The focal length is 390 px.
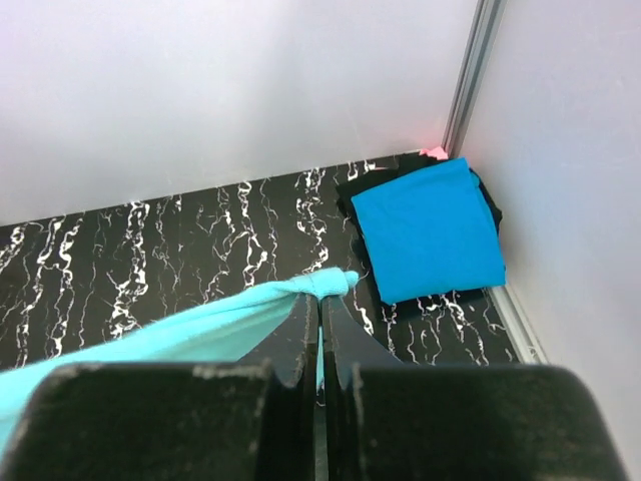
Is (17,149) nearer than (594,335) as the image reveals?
No

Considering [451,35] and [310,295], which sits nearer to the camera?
[310,295]

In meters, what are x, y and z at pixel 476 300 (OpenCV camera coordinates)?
(0.244, 0.089, 0.629)

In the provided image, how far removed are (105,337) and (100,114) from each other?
35.6cm

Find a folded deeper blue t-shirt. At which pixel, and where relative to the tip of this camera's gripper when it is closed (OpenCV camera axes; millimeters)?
(431, 230), offset (169, -41, 466)

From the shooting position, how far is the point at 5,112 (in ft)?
1.901

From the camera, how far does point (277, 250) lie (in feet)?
2.308

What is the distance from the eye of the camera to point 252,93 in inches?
24.87

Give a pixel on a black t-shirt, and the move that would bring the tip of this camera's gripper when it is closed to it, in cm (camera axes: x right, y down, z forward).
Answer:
(351, 188), offset (5.0, -12.2, 57.1)

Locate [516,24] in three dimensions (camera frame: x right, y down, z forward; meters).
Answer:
(0.259, -0.297, 0.524)

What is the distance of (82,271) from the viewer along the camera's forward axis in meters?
0.705

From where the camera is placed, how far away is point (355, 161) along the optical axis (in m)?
0.807

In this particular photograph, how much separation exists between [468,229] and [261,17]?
1.420ft

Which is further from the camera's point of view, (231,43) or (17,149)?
(17,149)

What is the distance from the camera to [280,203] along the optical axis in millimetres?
760

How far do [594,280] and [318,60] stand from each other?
0.488 meters

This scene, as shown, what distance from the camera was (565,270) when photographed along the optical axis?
0.523 meters

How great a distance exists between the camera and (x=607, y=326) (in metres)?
0.464

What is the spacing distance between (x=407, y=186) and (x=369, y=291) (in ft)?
0.595
